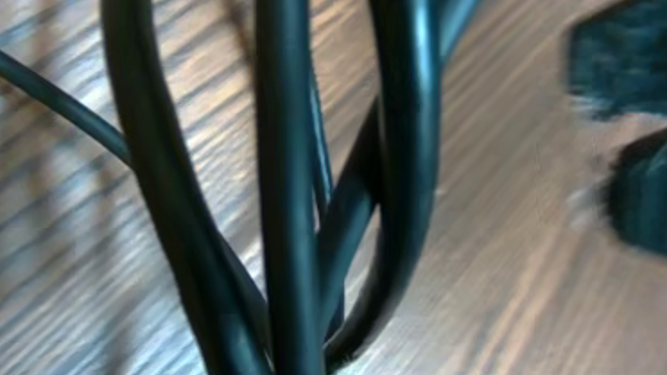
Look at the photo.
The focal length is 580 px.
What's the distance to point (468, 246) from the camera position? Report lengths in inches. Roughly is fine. About 7 in
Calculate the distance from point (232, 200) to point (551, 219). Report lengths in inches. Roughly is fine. About 5 in
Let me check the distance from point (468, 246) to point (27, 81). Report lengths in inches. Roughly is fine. About 5 in
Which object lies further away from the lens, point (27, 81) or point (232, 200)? Point (232, 200)
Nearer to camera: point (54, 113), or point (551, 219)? Point (54, 113)
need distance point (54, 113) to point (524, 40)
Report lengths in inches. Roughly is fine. About 6 in
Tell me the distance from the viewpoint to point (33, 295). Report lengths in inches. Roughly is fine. About 5 in
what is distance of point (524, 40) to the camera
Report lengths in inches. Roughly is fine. About 8 in
